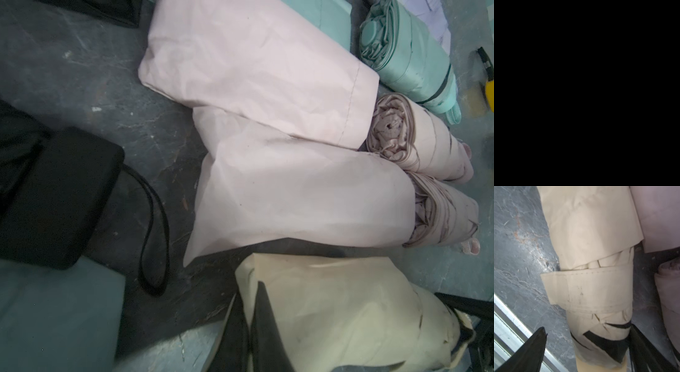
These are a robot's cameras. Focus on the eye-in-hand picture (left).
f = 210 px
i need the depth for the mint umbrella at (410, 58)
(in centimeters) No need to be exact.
About 20 centimeters.
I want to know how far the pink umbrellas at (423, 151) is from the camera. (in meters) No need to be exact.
Maybe 0.18 meters.
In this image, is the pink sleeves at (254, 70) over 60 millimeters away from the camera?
yes
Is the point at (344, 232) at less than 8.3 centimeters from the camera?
no
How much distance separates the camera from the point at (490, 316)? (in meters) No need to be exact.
That's 0.17 meters.
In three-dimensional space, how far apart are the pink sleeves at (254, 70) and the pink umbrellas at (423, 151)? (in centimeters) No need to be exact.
Estimated: 16 centimeters.
